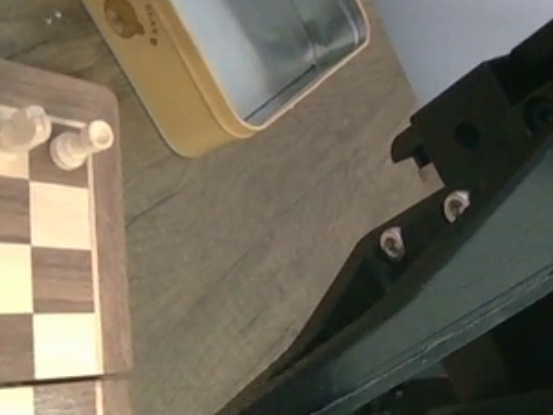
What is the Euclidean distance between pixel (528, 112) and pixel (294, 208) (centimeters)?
Best guess: 37.2 cm.
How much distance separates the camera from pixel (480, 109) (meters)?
0.154 m or so.
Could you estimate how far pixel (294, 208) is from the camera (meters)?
0.502 m.
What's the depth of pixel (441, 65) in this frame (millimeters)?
Around 709 mm.
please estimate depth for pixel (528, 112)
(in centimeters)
It's roughly 13.3 cm from the lens.
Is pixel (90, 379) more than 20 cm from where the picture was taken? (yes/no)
yes
